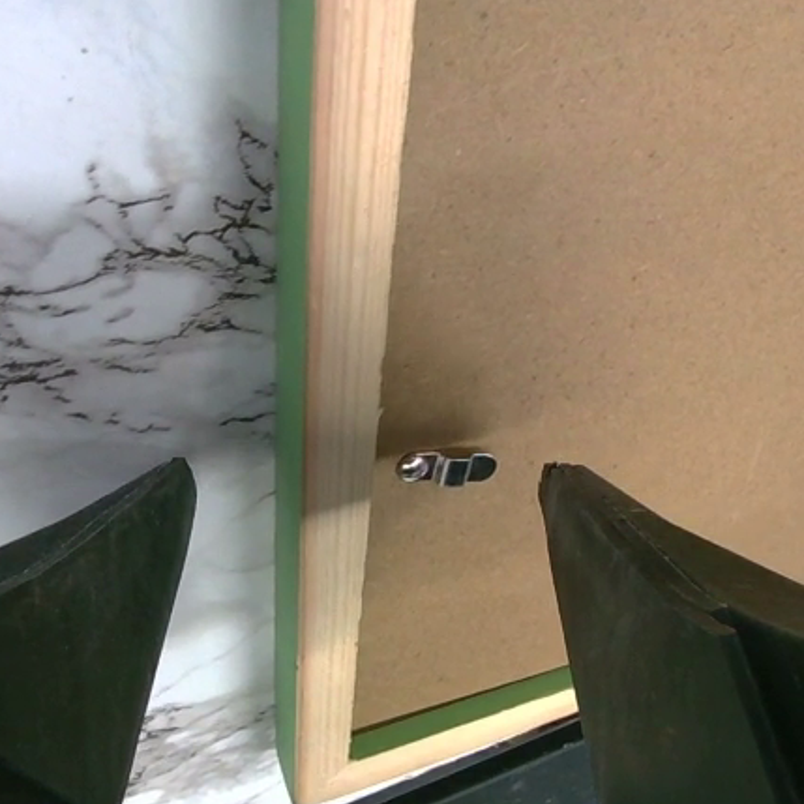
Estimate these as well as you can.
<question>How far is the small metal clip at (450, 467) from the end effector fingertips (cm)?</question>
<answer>About 2.6 cm.</answer>
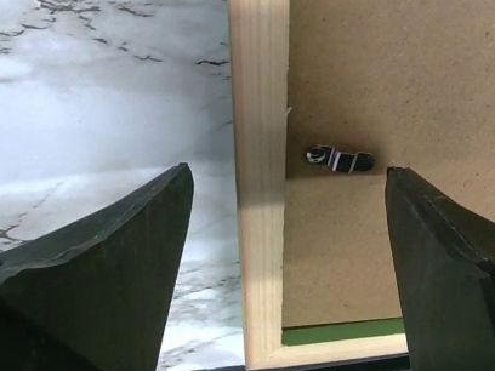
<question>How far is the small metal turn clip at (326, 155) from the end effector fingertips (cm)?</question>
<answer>About 1.5 cm.</answer>
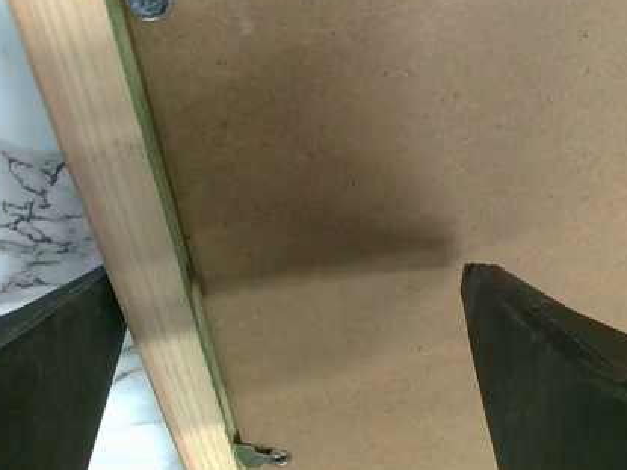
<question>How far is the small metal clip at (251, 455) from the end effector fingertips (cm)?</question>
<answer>About 8.0 cm.</answer>
